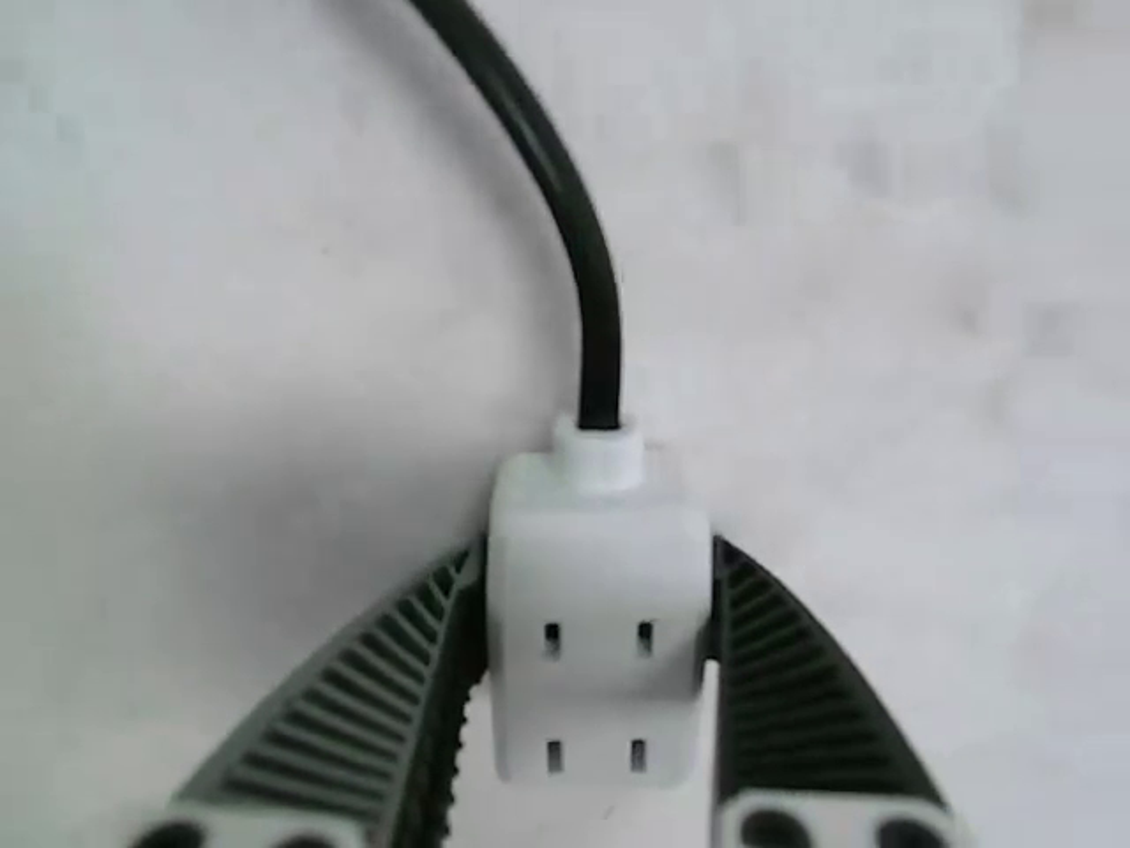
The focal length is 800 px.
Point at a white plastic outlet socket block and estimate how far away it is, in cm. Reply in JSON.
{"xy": [597, 557], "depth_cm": 10.9}
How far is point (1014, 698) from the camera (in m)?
0.15
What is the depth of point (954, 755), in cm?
16.1
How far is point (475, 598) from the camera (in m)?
0.12
